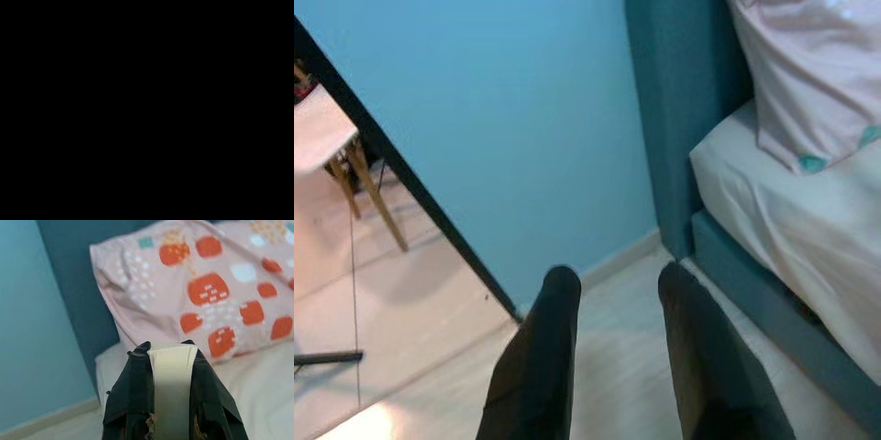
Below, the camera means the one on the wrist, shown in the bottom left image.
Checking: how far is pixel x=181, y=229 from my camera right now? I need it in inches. It's 19.3 in away.
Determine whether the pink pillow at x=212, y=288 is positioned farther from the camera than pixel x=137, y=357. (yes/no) yes
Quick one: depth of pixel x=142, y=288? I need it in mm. 442 mm.
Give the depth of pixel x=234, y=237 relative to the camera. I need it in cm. About 49.8 cm.
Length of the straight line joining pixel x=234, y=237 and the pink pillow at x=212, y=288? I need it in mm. It comes to 136 mm.
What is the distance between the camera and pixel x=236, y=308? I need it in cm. About 47.7 cm from the camera.
